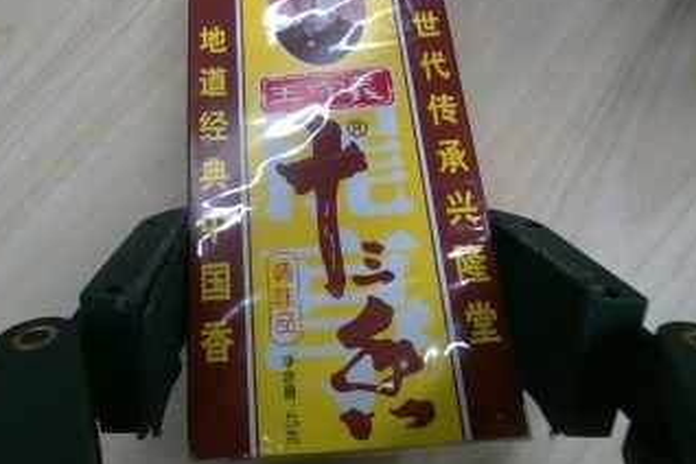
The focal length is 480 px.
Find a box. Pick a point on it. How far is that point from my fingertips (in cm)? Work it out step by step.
Where the fingertips would meet: pixel (336, 244), depth ~ 11.4 cm
Box: pixel (349, 349), depth ~ 7.5 cm
Forward = object depth - fingertip depth = 7.5 - 11.4 = -3.9 cm
Right of the fingertips ~ -0.1 cm
Down from the fingertips ~ 1.4 cm
Straight-line distance = sqrt(forward**2 + right**2 + down**2) = sqrt((-3.9)**2 + (-0.1)**2 + 1.4**2) = 4.1 cm
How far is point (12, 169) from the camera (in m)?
0.125
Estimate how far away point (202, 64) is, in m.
0.093
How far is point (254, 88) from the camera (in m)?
0.091
